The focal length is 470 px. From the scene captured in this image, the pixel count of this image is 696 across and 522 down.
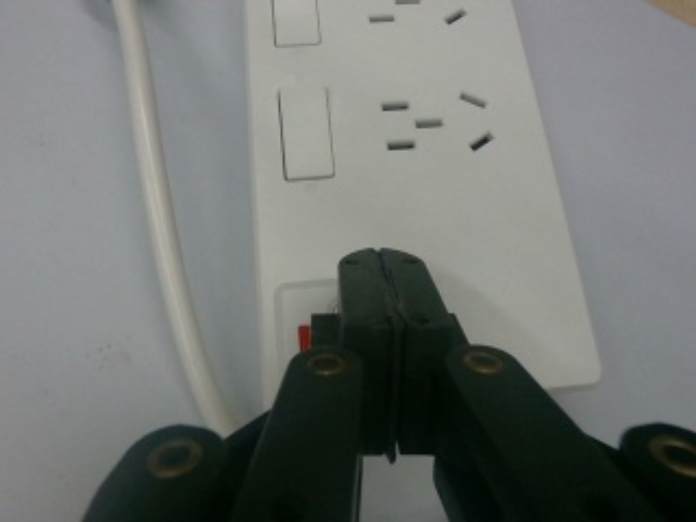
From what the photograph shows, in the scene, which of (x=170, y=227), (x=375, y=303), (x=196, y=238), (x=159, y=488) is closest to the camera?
(x=159, y=488)

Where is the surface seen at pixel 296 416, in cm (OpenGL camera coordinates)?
(-0.7, -2.0, -6.1)

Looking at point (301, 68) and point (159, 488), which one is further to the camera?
point (301, 68)

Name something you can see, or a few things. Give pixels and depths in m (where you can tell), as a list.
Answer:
- white power strip (420, 196): 0.128 m
- red switch (305, 340)

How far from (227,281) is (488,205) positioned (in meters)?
0.08

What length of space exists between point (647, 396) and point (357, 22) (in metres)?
0.14

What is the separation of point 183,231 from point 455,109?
90mm

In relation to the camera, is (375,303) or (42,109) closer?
(375,303)

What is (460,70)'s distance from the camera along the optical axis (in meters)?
0.14

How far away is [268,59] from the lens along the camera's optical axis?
13.9cm

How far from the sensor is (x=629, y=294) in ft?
0.49

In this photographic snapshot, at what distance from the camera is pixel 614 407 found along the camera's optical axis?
139 mm

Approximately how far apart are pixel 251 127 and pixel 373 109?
35 mm

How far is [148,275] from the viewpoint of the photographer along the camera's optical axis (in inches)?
5.66

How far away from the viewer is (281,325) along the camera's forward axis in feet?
0.36

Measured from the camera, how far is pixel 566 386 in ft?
0.38

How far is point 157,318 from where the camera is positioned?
140 millimetres

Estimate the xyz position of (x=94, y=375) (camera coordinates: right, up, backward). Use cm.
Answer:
(-7.3, -3.3, -13.5)
